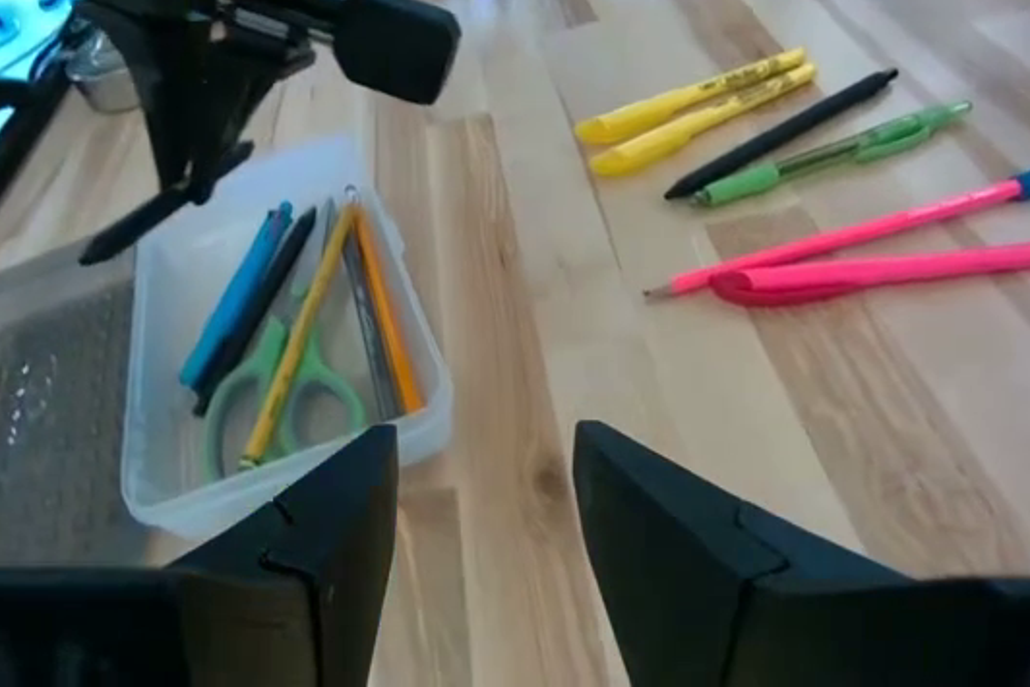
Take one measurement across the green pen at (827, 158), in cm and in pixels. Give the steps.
Real size ≈ 13.8 cm
Edges: (696, 202), (968, 112)
Size in the image = √((968 - 696)² + (202 - 112)²) = 287 px
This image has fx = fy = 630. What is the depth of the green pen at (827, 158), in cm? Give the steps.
Depth = focal length · real size / size in the image = 630 · 13.8 / 287 = 30.3 cm
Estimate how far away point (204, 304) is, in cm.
34.6
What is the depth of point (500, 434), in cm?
25.8
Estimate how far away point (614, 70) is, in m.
0.402
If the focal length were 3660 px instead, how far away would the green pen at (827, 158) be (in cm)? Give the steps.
Depth = focal length · real size / size in the image = 3660 · 13.8 / 287 = 176.0 cm
